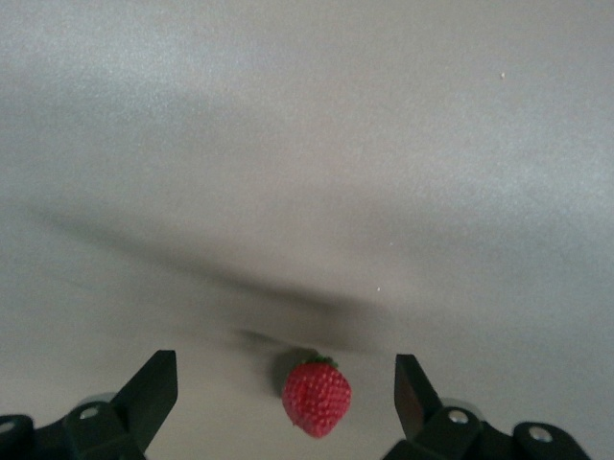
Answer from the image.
Q1. Verify: TCP axis passes within 29 mm of the small red strawberry.
A) No
B) Yes
A1. B

Q2. what depth is the small red strawberry at
A) 167 mm
B) 98 mm
A2. A

